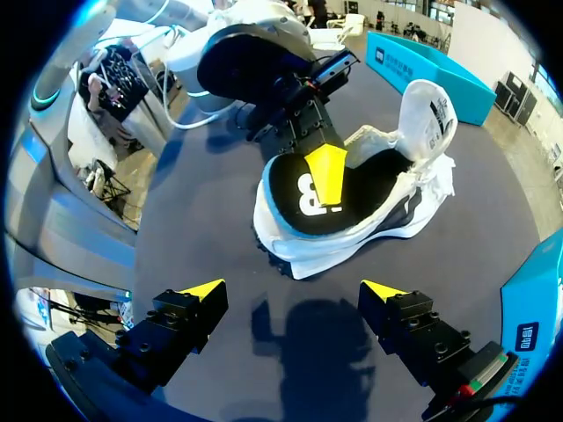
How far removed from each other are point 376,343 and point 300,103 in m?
0.258

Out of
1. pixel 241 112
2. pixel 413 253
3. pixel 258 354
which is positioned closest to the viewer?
pixel 258 354

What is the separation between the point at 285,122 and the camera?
5.61 inches

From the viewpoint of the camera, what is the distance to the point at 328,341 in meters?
0.173

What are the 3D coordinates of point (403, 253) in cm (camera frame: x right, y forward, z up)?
(14.0, 20.4, -4.8)

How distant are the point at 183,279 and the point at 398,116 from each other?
19.96 inches

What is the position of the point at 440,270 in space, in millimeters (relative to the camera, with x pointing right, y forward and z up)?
(198, 184, -73)

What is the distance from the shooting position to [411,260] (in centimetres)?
19.8

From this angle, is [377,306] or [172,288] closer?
[377,306]

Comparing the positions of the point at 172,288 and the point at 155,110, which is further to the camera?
the point at 155,110

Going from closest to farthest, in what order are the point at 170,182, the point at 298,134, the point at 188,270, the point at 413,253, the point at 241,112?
the point at 298,134 < the point at 413,253 < the point at 188,270 < the point at 170,182 < the point at 241,112

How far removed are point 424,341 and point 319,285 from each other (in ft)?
0.537

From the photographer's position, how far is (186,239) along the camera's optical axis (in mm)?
248

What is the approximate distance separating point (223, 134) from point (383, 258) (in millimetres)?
369

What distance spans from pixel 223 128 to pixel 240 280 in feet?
1.042

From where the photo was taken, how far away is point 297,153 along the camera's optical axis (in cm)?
12.0

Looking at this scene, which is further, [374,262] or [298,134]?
[374,262]

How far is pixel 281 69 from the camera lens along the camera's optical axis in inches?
4.68

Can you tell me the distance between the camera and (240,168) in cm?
29.2

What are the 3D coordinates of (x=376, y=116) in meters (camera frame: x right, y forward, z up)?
(0.171, 0.318, 0.208)

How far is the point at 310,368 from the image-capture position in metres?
0.160

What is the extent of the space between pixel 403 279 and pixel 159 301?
0.238 m

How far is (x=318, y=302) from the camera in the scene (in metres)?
0.194
